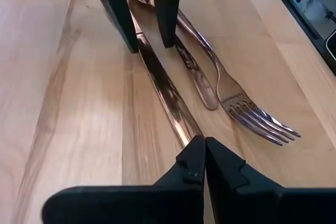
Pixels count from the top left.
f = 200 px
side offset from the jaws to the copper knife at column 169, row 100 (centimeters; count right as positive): -2.3
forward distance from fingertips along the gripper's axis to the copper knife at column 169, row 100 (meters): 0.034
